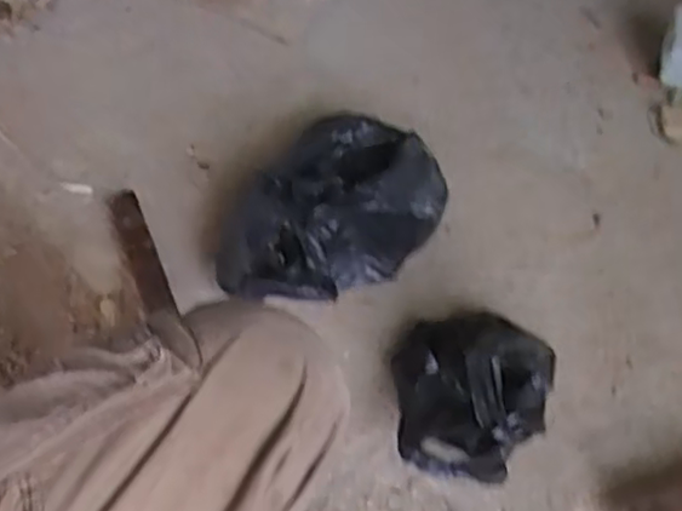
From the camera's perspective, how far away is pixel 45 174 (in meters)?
1.038

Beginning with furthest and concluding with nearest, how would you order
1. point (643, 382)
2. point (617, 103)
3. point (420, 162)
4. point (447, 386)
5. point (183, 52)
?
point (183, 52), point (617, 103), point (420, 162), point (643, 382), point (447, 386)

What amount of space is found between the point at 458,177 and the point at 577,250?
0.209m

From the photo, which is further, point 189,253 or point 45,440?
point 189,253

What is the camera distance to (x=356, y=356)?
842 mm

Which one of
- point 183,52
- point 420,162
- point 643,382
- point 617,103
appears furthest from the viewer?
point 183,52

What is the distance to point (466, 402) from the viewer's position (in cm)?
74.5

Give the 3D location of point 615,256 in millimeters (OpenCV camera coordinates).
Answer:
(321, 1, 967)

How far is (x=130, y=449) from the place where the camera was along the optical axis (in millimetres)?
377

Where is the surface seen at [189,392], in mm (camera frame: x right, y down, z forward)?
(-72, 66, 389)

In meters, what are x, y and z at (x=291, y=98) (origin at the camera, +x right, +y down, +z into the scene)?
(-0.074, -0.232, 1.205)

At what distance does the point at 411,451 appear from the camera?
2.342 ft

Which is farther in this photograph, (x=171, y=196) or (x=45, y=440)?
(x=171, y=196)

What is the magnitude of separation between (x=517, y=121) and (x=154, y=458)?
89.0cm

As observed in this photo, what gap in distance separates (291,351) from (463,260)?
0.563 meters

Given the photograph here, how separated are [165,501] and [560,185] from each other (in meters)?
0.788

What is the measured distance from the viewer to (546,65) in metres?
1.204

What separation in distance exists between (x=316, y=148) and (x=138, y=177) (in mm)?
244

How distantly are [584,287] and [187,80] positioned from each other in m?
0.692

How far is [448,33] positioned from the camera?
3.990 feet

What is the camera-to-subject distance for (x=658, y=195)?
103.6 cm

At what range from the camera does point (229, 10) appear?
1.335 m

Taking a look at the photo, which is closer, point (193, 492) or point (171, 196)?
point (193, 492)
